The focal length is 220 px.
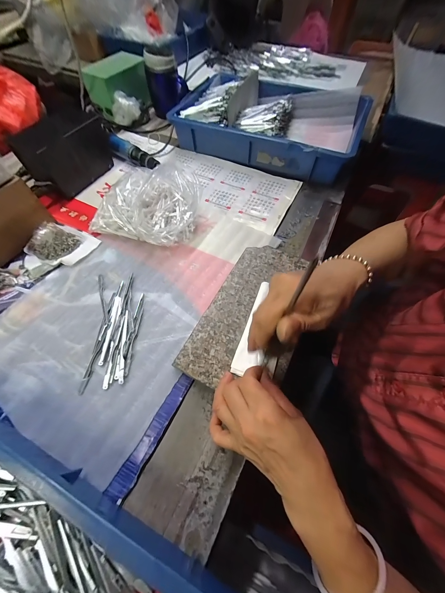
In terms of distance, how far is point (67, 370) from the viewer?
31.5 cm

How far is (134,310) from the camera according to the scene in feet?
1.16

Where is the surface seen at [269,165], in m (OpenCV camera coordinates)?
(0.111, -0.311, 0.524)

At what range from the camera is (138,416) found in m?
0.28

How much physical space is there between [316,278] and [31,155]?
22.46 inches

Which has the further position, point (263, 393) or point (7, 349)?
point (7, 349)

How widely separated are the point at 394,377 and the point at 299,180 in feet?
1.44

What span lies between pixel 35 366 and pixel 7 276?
0.618 feet

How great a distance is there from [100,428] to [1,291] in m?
0.30

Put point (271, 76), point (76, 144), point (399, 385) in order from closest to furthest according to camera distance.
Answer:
point (399, 385) < point (76, 144) < point (271, 76)

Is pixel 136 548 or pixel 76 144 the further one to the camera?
pixel 76 144

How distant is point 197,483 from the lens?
0.824 ft

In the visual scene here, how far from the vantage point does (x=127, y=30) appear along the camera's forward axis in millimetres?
862

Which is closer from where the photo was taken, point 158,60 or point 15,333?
point 15,333

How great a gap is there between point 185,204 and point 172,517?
1.504 feet

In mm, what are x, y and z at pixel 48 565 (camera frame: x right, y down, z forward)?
(-165, 255, 208)

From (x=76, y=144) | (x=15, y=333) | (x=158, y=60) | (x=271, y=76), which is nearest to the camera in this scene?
(x=15, y=333)

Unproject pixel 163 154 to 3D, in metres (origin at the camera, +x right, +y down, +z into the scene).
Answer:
(-0.155, -0.374, 0.578)

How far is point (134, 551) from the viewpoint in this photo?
17.1cm

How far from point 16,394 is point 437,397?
19.77 inches

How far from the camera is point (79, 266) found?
400 mm

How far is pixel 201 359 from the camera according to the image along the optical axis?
0.944 ft

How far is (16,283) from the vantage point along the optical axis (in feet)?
1.28
